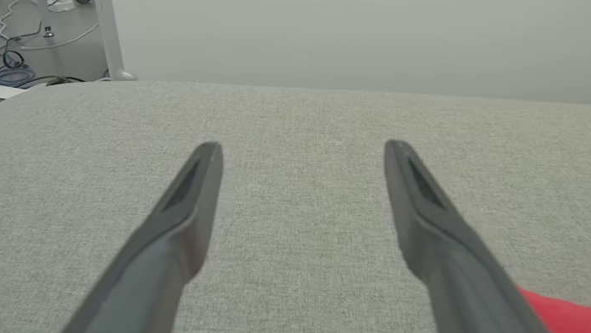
Which is nearest the camera out of the surface at [567, 214] and the surface at [25, 11]? surface at [567, 214]
Tell me the distance from the camera to the surface at [551, 96]. In millimeters, please. Leave out the unit. 698
Length of the straight line joining the surface at [376, 240] and the surface at [231, 255]? In millimeters, please. Leave out the unit. 96
